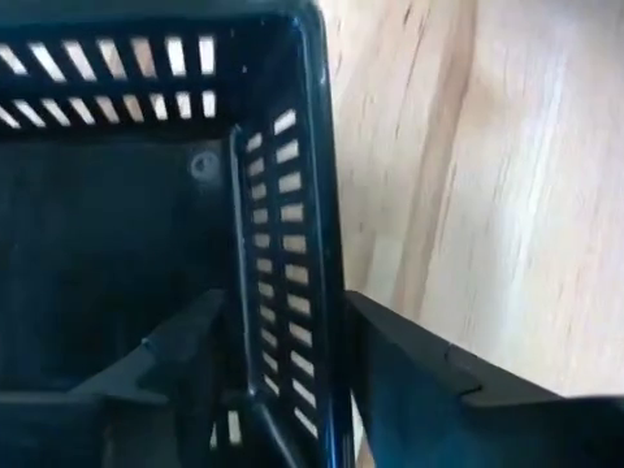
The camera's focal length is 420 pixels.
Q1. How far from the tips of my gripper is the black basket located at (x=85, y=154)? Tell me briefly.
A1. Looks like 3.0 inches.

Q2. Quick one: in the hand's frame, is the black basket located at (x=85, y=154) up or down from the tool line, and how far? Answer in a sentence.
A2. The gripper should go 1.4 inches up.

